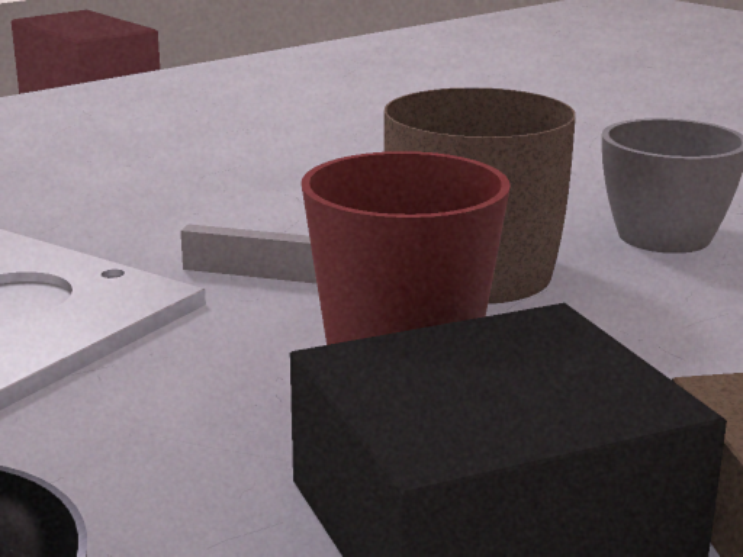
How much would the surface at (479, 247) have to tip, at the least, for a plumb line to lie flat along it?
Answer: 8 degrees
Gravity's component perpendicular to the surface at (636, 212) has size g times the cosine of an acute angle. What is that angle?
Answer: 74 degrees
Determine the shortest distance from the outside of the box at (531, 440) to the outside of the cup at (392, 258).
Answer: 1.1 cm
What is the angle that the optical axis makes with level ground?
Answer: 23 degrees
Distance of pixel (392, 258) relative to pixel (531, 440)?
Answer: 9.5 cm
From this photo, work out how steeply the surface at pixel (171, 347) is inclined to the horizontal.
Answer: 0 degrees
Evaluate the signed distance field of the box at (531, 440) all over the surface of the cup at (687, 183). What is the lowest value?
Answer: 17.7 cm
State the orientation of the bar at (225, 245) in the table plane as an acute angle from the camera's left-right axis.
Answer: 14 degrees
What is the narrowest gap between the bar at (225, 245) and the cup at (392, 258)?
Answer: 7.5 cm
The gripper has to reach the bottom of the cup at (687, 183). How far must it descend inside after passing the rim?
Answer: 4.9 cm
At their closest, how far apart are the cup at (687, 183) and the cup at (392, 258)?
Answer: 15.1 cm
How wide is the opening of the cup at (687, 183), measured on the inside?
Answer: 6.5 cm
